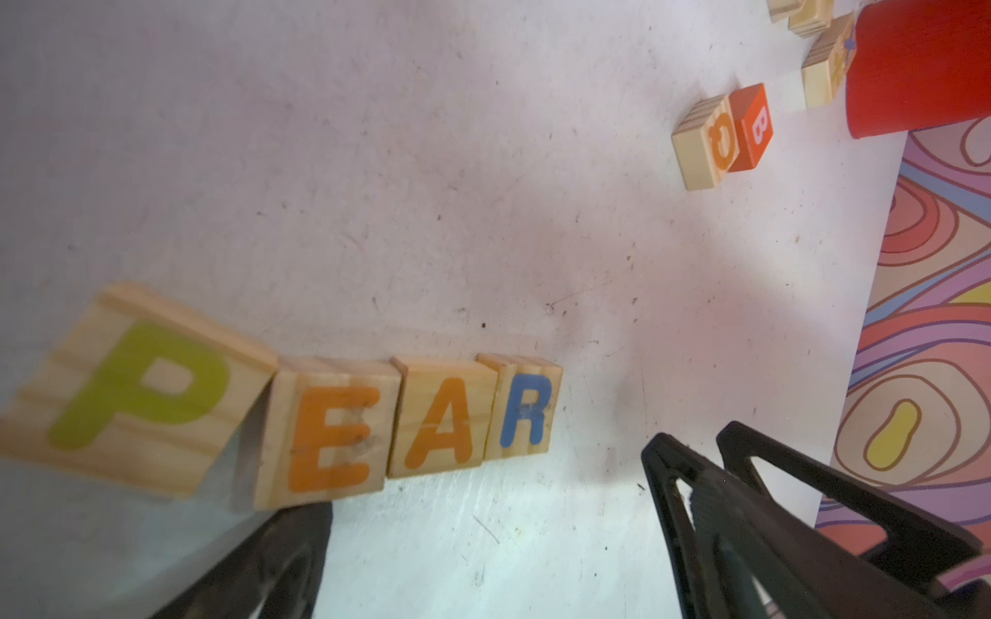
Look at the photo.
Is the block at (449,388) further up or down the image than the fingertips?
Up.
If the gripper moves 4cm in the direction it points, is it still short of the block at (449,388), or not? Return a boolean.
False
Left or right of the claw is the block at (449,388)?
Left.
